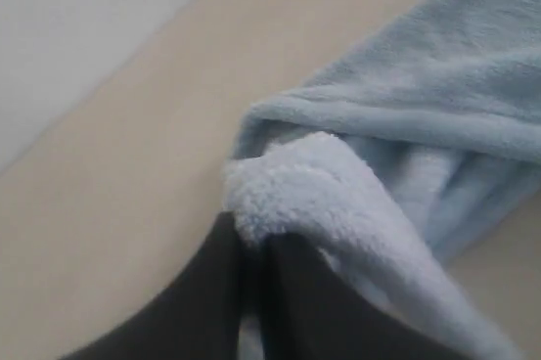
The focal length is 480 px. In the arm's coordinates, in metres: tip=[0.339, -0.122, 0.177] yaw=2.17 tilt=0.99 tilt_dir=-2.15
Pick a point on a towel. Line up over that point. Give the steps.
Towel: pixel (431, 176)
Spot straight below the gripper: (428, 350)
Offset right in the picture ≈ 0.022 m
Offset up in the picture ≈ 0.089 m
Picture right, in the arm's axes = (cos(yaw), sin(yaw)) = (cos(2.17), sin(2.17)) = (-0.564, 0.826)
Picture up, in the arm's axes = (-sin(yaw), cos(yaw)) = (-0.826, -0.564)
Move = offset right · picture right + offset up · picture up = 0.022 · (-0.564, 0.826) + 0.089 · (-0.826, -0.564) = (-0.086, -0.032) m
Goal = tip + move = (0.339, -0.122) + (-0.086, -0.032) = (0.253, -0.154) m
Length of the move = √((-0.086)² + (-0.032)²) = 0.092 m
Lined up before moving (within 0.02 m)? 0.092 ≥ 0.02, so no
